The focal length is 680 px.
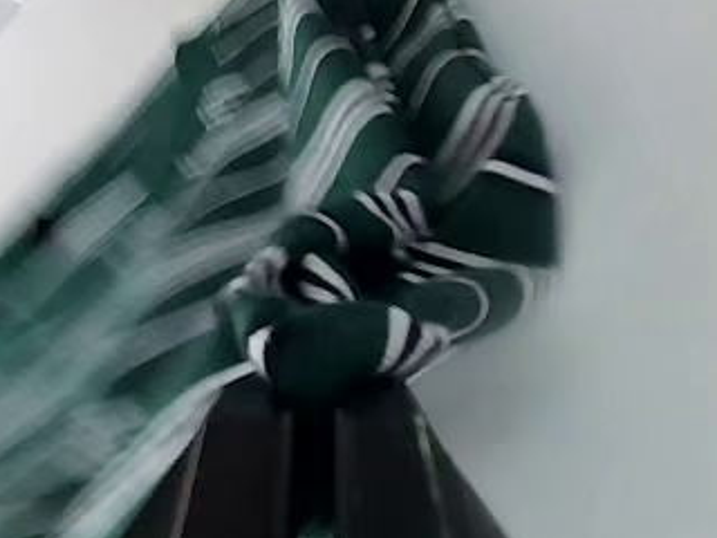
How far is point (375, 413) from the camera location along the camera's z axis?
0.246ft

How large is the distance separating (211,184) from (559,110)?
0.361 ft

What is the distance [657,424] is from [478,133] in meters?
0.07

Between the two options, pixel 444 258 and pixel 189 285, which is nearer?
pixel 444 258

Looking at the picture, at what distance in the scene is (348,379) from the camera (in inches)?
3.30

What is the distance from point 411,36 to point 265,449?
0.486 ft

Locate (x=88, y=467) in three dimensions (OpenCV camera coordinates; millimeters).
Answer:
(-69, 51, 164)

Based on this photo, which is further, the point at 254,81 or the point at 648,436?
the point at 254,81

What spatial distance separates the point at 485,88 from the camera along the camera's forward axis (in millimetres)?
156

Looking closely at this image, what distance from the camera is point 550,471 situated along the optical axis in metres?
0.11

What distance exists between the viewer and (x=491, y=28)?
188 mm

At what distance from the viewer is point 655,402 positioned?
0.11 m

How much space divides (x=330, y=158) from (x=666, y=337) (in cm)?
7.5

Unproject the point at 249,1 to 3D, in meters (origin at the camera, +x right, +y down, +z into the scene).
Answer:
(-0.043, -0.103, 0.267)

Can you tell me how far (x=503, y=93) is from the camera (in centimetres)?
15.4

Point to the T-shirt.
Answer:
[377, 276]

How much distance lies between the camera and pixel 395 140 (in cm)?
14.9

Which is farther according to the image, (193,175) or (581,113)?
(193,175)
